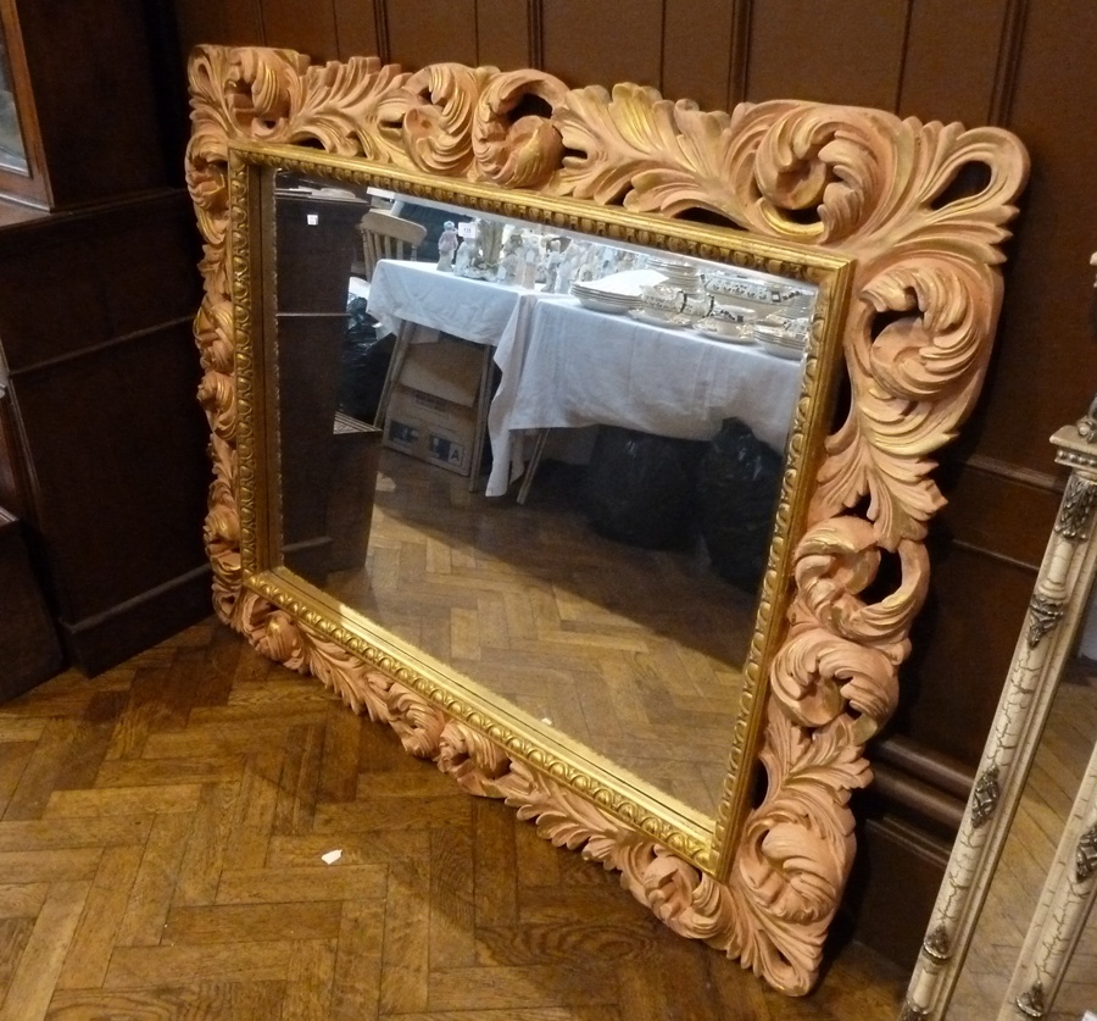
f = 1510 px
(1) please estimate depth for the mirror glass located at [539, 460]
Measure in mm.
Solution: Maybe 2012 mm.
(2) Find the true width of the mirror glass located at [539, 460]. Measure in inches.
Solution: 37.0 in or so.
